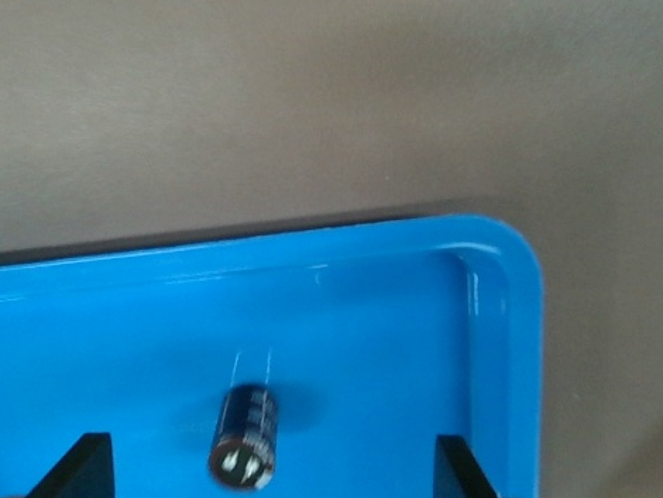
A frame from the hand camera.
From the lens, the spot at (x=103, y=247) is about twenty-six centimetres away.
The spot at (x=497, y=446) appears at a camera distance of twenty-eight centimetres.
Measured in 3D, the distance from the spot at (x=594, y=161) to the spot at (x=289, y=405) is nineteen centimetres.
